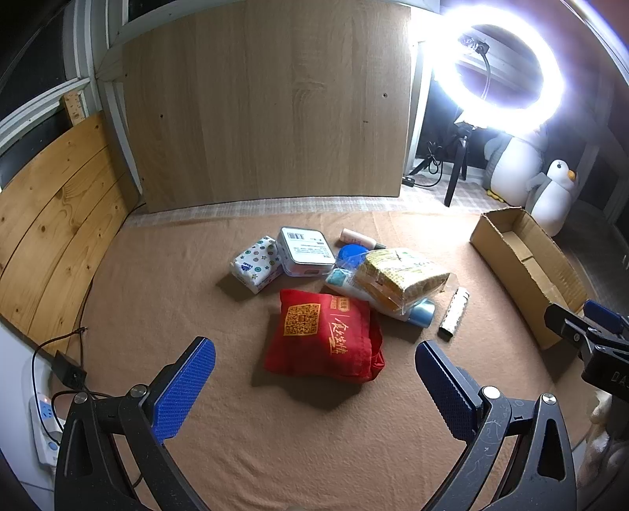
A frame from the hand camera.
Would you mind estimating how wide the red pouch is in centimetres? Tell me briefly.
11.0 centimetres or so.

